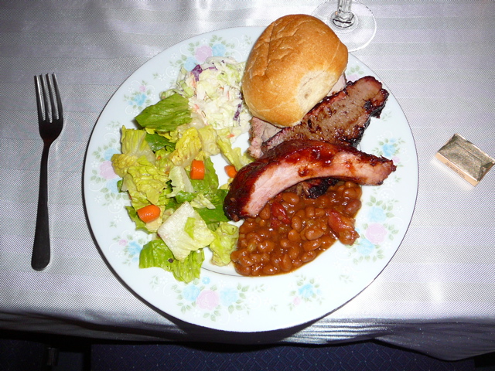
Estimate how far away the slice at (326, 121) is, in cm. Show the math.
Opposite edges: (248, 150), (387, 99)
Physical size ≈ 12.7 cm
Apparent size = √((387 − 248)² + (150 − 99)²) = 148 px
Focal length ≈ 500 px
Distance from the camera = focal length × physical size / apparent size = 500 × 12.7 / 148 = 42.9 cm
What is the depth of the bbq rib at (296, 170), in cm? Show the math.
Opposite edges: (224, 204), (393, 161)
Physical size ≈ 14.1 cm
Apparent size = √((393 − 224)² + (204 − 161)²) = 174 px
Distance from the camera = focal length × physical size / apparent size = 500 × 14.1 / 174 = 40.5 cm
